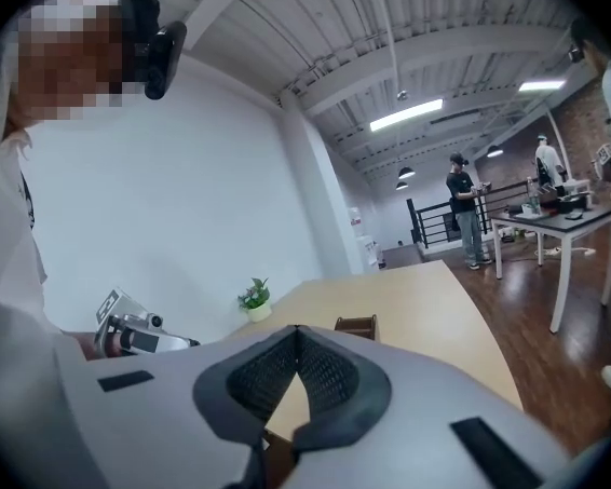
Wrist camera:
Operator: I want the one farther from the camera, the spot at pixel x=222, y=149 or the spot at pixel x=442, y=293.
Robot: The more distant is the spot at pixel x=222, y=149.
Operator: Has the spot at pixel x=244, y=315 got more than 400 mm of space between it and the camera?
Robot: yes
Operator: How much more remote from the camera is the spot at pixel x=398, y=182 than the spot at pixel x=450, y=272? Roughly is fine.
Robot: 3818 mm more distance.
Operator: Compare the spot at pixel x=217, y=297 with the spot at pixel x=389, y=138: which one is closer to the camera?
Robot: The spot at pixel x=217, y=297 sits closer.
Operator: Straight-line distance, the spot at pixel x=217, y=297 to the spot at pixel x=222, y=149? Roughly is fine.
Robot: Best guess: 902 mm.
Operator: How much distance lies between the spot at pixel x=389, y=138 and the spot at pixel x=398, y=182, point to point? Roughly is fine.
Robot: That's roughly 1523 mm.
